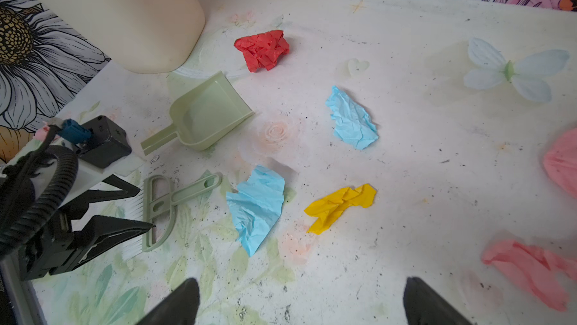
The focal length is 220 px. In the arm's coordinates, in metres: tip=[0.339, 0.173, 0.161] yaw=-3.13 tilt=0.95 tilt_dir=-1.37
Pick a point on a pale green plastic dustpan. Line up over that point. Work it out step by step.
Pale green plastic dustpan: at (210, 109)
Going straight down, the gripper lands at: (337, 283)
Offset right in the picture ~ -0.200 m
Offset up in the picture ~ 0.255 m
Picture right, in the arm's axes = (cos(yaw), sin(yaw)) = (cos(-3.13), sin(-3.13)) = (-1.000, -0.012)
Picture up, in the arm's axes = (-sin(yaw), cos(yaw)) = (0.012, -1.000)
Move = offset right * picture right + offset up * picture up = -0.200 * (-1.000, -0.012) + 0.255 * (0.012, -1.000) = (0.203, -0.253) m
New position = tip + move = (0.339, 0.173) + (0.203, -0.253) = (0.542, -0.080) m
Distance to move = sqrt(0.203**2 + (-0.253)**2) = 0.324 m
Lined up already (within 0.02 m)? 0.324 >= 0.02, so no
